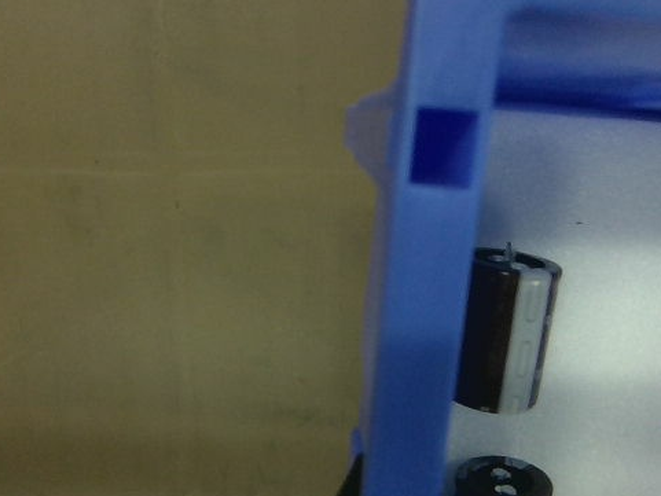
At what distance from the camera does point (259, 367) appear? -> Point (259, 367) sits about 14.0 in away.
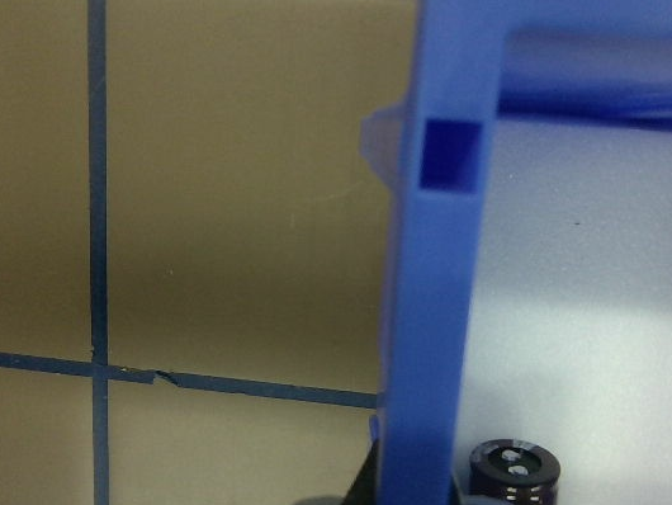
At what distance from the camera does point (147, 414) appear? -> Point (147, 414) sits about 15.0 in away.
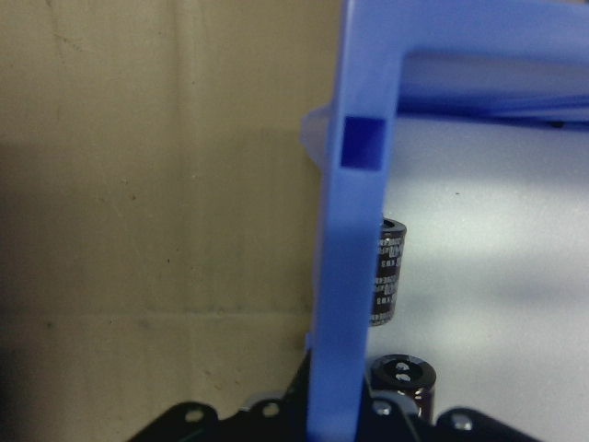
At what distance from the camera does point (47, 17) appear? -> Point (47, 17) sits about 9.0 in away.
